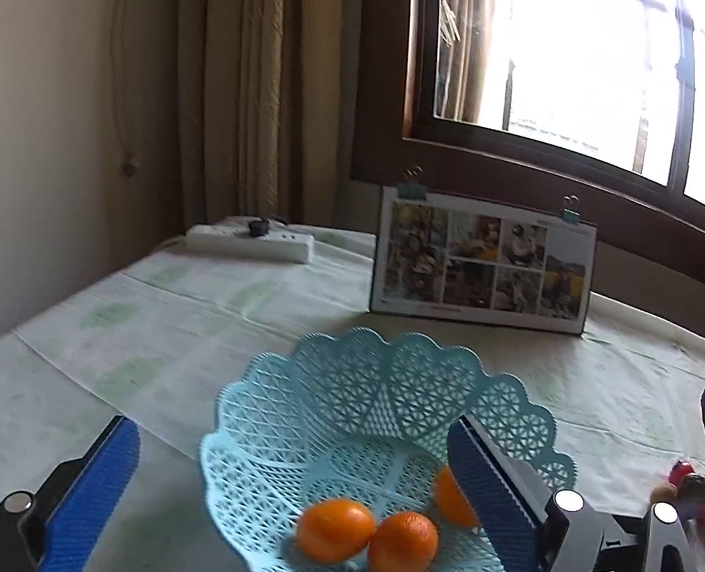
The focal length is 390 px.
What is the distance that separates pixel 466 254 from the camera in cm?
43.4

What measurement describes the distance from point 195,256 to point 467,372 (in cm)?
40.9

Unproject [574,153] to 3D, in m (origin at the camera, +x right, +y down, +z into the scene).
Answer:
(0.551, -0.324, 0.804)

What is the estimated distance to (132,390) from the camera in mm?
269

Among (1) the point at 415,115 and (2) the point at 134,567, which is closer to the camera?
(2) the point at 134,567

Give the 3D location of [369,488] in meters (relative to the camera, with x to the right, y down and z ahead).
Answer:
(0.014, 0.126, 0.223)

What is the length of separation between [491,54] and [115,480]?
1129 mm

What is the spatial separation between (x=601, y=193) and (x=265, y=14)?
0.782 m

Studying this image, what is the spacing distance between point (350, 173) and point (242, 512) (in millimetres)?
837

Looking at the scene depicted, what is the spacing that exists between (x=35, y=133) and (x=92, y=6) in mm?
290

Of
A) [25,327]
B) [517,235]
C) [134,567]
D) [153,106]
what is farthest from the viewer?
[153,106]

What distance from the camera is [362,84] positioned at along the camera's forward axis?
811 millimetres

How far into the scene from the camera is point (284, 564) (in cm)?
15.1

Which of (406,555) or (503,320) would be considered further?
(503,320)

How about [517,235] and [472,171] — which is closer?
[517,235]

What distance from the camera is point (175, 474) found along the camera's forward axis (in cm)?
20.9

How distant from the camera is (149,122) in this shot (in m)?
0.728

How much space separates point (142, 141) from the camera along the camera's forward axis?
72.9 cm

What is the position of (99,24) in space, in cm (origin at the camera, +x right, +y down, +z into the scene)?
(-46.7, -53.9, 52.4)

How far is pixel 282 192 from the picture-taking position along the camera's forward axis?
82.4cm

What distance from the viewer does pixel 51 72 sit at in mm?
474

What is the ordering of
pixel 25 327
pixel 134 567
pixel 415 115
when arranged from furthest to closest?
pixel 415 115 → pixel 25 327 → pixel 134 567

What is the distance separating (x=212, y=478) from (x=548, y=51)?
113.0 centimetres
